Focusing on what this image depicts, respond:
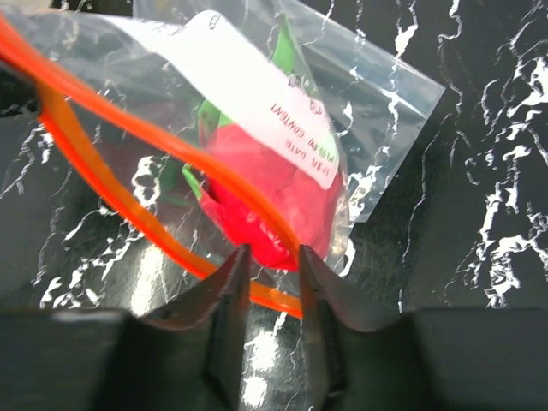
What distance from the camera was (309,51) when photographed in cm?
28.6

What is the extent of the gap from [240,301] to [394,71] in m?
0.258

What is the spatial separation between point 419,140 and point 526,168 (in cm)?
9.3

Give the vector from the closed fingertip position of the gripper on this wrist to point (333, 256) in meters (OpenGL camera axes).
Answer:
(0.047, -0.019, -0.124)

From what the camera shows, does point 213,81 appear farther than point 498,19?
No

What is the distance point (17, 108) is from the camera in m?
0.116

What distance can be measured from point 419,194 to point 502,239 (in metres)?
0.079

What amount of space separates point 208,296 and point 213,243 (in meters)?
0.192

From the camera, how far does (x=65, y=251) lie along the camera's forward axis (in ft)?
0.910

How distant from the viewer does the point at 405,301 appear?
27.5 centimetres

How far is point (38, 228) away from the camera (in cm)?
27.8

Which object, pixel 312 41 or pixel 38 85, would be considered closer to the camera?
pixel 38 85

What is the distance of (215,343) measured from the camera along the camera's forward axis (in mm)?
65

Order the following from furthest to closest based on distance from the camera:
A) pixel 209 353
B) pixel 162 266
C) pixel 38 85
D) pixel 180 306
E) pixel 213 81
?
pixel 162 266 > pixel 213 81 > pixel 38 85 > pixel 180 306 > pixel 209 353

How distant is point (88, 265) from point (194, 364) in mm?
268

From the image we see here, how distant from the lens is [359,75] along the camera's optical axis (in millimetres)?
284

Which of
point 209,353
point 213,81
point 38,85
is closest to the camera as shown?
point 209,353

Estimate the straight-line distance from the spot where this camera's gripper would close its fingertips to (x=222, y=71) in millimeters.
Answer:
84

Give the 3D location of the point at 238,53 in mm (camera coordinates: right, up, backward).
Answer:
(-18, 72, -155)

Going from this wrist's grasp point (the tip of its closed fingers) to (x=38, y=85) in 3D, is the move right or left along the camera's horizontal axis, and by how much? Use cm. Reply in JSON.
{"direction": "left", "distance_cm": 8.4}

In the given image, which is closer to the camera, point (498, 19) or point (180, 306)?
point (180, 306)

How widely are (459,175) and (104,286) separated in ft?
1.017

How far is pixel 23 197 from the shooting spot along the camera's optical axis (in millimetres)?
280

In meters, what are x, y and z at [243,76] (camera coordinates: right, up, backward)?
(-0.016, 0.062, -0.156)

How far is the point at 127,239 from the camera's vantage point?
0.278 metres

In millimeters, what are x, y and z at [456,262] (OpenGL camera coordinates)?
(149, -44, -277)

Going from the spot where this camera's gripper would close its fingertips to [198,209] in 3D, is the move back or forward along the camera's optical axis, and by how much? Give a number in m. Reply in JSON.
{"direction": "forward", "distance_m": 0.130}
